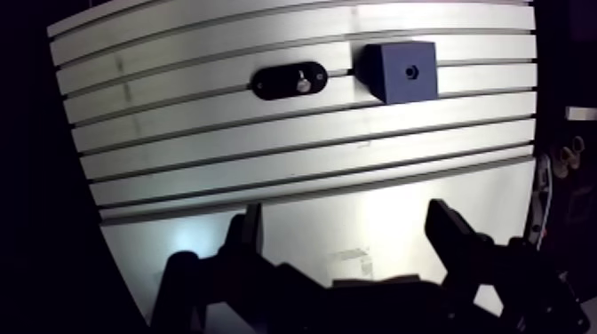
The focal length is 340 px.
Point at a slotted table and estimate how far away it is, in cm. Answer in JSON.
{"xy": [266, 151], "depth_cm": 50.8}
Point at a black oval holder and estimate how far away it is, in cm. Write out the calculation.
Position in the image: (270, 83)
Edge pixels: (248, 86), (328, 74)
Apparent span = √((328 − 248)² + (86 − 74)²) = 81 px
Real span ≈ 11.0 cm
Distance = focal length × real span ÷ apparent span = 340 × 11.0 ÷ 81 = 46.2 cm
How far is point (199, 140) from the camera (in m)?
0.49
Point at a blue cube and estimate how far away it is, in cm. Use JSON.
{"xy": [392, 83], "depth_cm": 39.9}
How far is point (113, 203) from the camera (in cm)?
53.4
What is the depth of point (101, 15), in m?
0.41
